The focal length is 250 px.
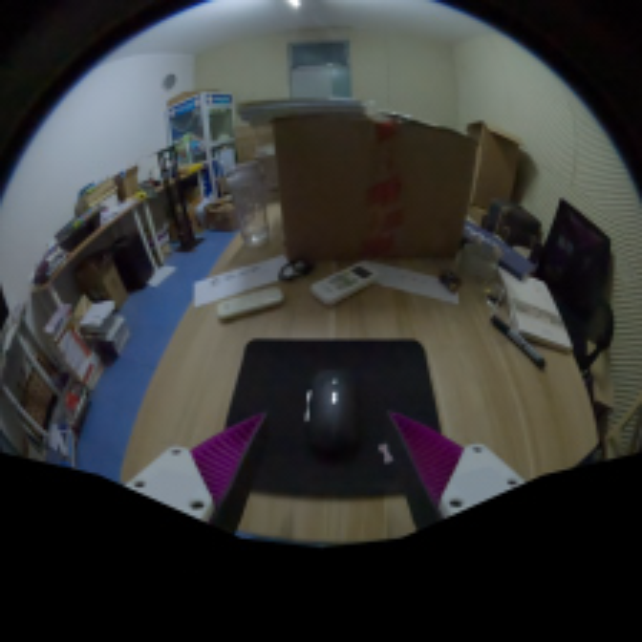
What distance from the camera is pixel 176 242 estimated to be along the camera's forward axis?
2421mm

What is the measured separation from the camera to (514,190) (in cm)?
154.7

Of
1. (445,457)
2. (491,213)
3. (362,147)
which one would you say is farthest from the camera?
(491,213)

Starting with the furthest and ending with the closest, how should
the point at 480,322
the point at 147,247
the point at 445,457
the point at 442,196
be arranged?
the point at 147,247
the point at 442,196
the point at 480,322
the point at 445,457

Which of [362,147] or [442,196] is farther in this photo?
[442,196]

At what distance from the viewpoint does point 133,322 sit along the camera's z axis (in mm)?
1471

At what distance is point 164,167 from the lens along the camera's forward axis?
170.2cm

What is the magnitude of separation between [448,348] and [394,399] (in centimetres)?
13.4

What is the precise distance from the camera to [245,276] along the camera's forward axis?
0.50 meters

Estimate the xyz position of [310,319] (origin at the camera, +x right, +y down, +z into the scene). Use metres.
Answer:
(-0.017, -0.001, 0.402)

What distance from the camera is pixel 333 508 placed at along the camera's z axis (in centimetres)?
19.9

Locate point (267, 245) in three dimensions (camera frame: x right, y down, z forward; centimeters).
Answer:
(-13.5, -19.0, 60.3)

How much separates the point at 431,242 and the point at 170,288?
1948 millimetres

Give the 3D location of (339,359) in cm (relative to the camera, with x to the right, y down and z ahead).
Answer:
(2.4, 5.2, 33.2)

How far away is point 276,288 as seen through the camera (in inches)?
17.49

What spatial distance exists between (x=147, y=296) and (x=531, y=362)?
2290 mm

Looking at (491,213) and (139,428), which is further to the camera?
(491,213)

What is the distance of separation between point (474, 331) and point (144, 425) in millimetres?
534

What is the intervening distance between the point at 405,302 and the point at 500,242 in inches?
18.79

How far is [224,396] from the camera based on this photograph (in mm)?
301

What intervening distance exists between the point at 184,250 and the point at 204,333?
7.686ft

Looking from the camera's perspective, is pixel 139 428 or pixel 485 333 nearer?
pixel 139 428

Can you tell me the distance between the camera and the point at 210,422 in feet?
0.89
